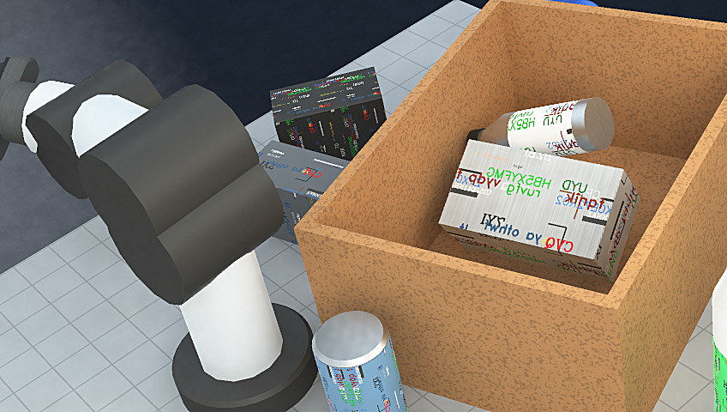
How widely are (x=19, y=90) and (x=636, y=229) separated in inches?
26.05

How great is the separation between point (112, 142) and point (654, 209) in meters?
0.566

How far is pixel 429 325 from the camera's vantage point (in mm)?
1107

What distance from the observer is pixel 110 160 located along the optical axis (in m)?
1.029

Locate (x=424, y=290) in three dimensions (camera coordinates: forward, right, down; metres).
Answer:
(1.079, 0.052, 0.071)

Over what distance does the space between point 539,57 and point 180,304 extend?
19.95 inches

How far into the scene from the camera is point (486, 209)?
4.062 ft

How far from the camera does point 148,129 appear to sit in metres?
1.053

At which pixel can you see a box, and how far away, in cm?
(330, 113), 141.2 cm

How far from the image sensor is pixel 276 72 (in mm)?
3184

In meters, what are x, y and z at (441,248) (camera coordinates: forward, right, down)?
(1.318, 0.080, 0.044)

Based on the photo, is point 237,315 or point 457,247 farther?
point 457,247

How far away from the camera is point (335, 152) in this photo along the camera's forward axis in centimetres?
144.5

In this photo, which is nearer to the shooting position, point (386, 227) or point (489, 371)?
point (489, 371)

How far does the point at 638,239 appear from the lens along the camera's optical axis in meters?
1.273

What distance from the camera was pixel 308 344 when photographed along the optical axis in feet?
3.936

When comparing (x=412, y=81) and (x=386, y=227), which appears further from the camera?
(x=412, y=81)

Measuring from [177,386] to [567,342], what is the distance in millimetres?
384
